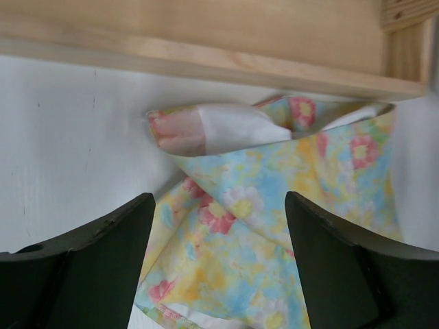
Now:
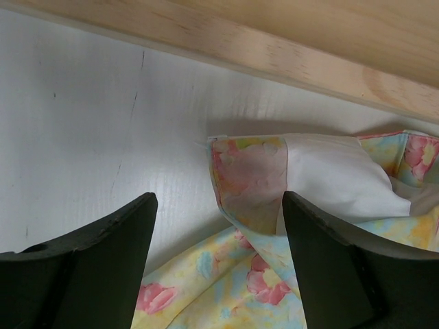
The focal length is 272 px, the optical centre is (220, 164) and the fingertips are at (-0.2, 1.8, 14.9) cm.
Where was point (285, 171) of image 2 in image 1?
[200, 124]
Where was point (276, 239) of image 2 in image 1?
[200, 159]
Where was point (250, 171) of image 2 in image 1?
[177, 126]
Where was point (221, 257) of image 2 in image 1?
[178, 208]
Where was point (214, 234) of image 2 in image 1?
[168, 191]
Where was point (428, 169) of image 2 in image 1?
[312, 122]
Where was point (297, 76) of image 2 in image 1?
[187, 60]
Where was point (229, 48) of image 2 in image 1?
[142, 49]
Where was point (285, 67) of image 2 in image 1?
[178, 56]
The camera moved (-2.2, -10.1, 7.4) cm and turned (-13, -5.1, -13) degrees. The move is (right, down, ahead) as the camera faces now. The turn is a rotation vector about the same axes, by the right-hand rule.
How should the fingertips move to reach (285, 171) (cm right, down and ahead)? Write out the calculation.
Same point in image 1: (200, 124)
Lens distortion: small
With the camera's turn undone = (200, 124) rotated by (13, 5.1, 13) degrees = (241, 57)
Parallax in y = 57 - 171 = -114 px
Pixels from centre = 57 - 164 = -107 px
Depth = (focal length * move down - pixels from centre * move ahead) / parallax = (272 * (-10.1) - (-107) * 7.4) / (-114) = (-2747.2 - (-791.8)) / (-114) = -1955.4 / (-114) = 17.2 cm
Right of the camera = (x - centre x) * depth / focal length = (285 - 220) * 17.2 / 272 = 4.1 cm
Down from the camera = (y - centre y) * depth / focal length = (171 - 164) * 17.2 / 272 = 0.4 cm
Offset = (right, down, depth) - fingertips = (4.1, 0.4, 17.2) - (-0.2, 1.8, 14.9) = (4.3, -1.4, 2.3) cm
Between the fingers? no
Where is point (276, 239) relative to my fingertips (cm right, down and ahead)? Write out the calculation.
Same point in image 1: (200, 159)
Lens distortion: small
With the camera's turn undone = (200, 159) rotated by (13, 5.1, 13) degrees = (233, 95)
Parallax in y = 95 - 239 = -144 px
Pixels from centre = 95 - 164 = -69 px
Depth = (focal length * move down - pixels from centre * move ahead) / parallax = (272 * (-10.1) - (-69) * 7.4) / (-144) = (-2747.2 - (-510.6)) / (-144) = -2236.6 / (-144) = 15.5 cm
Right of the camera = (x - centre x) * depth / focal length = (276 - 220) * 15.5 / 272 = 3.2 cm
Down from the camera = (y - centre y) * depth / focal length = (239 - 164) * 15.5 / 272 = 4.3 cm
Offset = (right, down, depth) - fingertips = (3.2, 4.3, 15.5) - (-0.2, 1.8, 14.9) = (3.4, 2.5, 0.6) cm
Between the fingers? no
